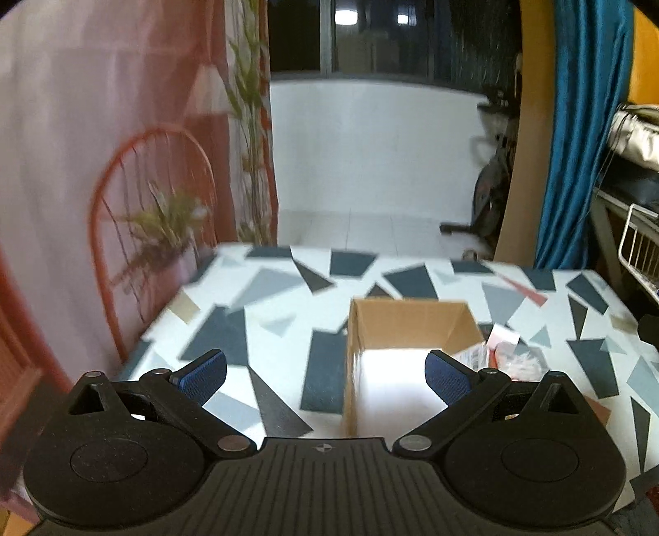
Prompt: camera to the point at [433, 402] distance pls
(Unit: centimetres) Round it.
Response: about 34 cm

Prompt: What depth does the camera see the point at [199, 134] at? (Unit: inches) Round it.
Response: about 23 in

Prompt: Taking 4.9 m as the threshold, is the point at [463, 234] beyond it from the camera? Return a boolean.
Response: false

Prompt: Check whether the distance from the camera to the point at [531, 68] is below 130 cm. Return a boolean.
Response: true

